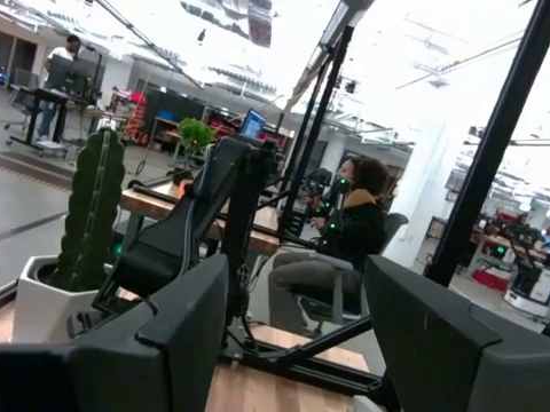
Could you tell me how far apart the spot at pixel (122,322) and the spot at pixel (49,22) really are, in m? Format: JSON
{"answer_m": 6.458}
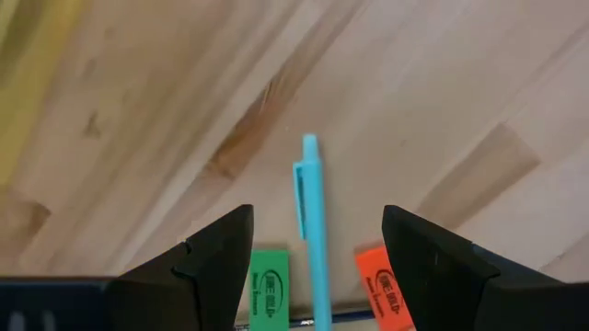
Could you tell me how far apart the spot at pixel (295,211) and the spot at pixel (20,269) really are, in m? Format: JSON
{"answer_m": 0.151}
